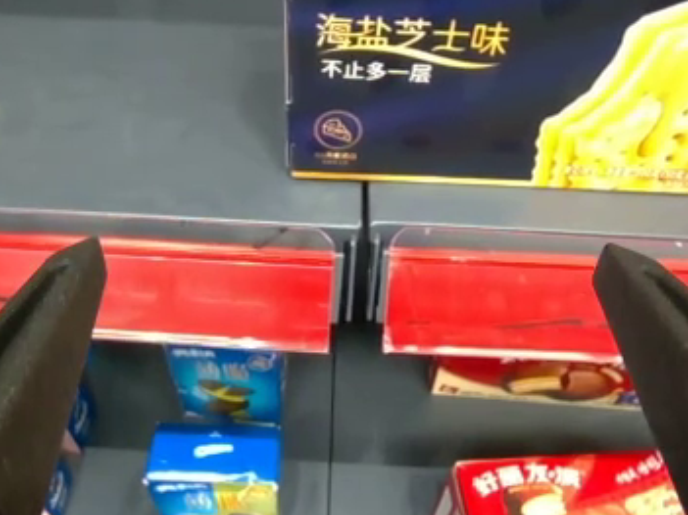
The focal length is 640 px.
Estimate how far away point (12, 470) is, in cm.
8.2
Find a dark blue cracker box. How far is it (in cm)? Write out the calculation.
Location: (214, 467)
Edge pixels: (145, 481), (277, 484)
Size in pixels = √((277 - 145)² + (484 - 481)²) = 132 px
Physical size ≈ 9.9 cm
Distance from the camera = focal length × physical size / size in pixels = 640 × 9.9 / 132 = 48.0 cm
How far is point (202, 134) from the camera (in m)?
0.265
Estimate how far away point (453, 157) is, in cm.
23.6
